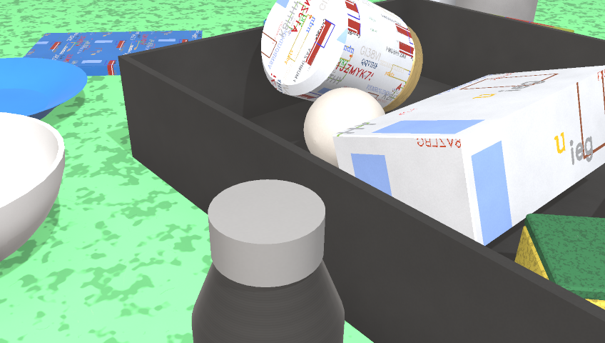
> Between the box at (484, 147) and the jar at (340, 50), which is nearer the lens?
box
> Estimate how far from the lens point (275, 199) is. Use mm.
150
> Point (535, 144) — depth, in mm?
295
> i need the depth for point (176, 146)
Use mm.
351
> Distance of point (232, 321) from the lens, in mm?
144
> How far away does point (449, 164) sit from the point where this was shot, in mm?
265
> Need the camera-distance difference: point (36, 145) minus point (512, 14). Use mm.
-241
